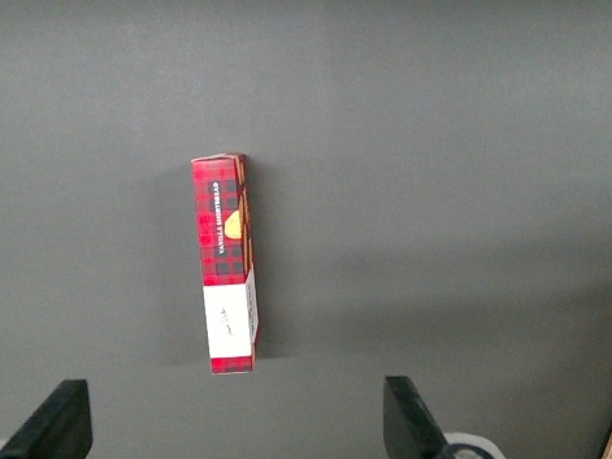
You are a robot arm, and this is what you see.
The spot at x=263, y=11 is how far from the camera, in millimetres? -> Roughly 509 mm
What's the distance to the spot at x=257, y=40 from the camera position, in millimetres? -> Roughly 514 mm
Give me the depth of the spot at x=573, y=11. Answer in millimetres. -> Roughly 528 mm
Depth to the spot at x=304, y=437, please. Answer in millimetres. -> Roughly 605 mm
